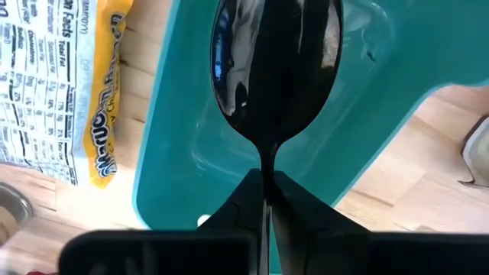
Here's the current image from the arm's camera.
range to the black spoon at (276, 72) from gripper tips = 2 inches
